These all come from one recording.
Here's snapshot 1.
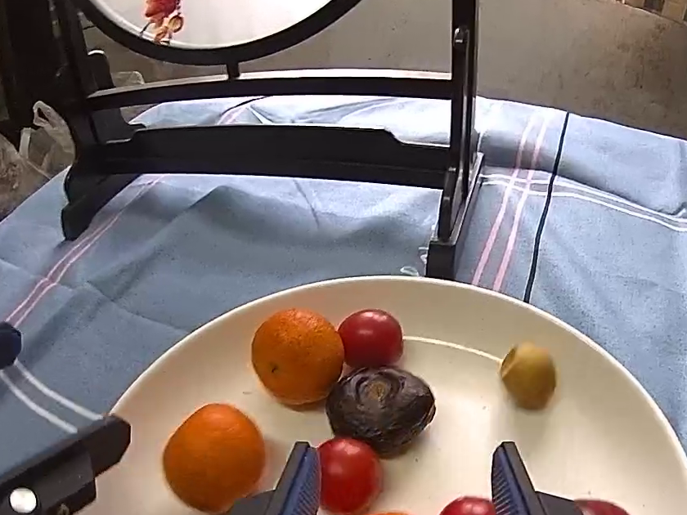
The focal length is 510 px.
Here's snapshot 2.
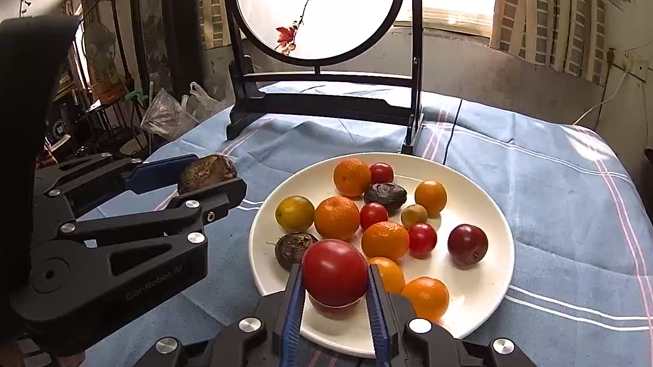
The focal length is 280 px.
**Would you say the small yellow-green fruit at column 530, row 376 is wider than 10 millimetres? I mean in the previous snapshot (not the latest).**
yes

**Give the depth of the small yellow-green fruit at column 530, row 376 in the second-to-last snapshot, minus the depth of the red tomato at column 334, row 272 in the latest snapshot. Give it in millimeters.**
112 millimetres

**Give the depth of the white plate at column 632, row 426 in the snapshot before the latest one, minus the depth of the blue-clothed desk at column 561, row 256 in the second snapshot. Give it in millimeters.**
-37 millimetres

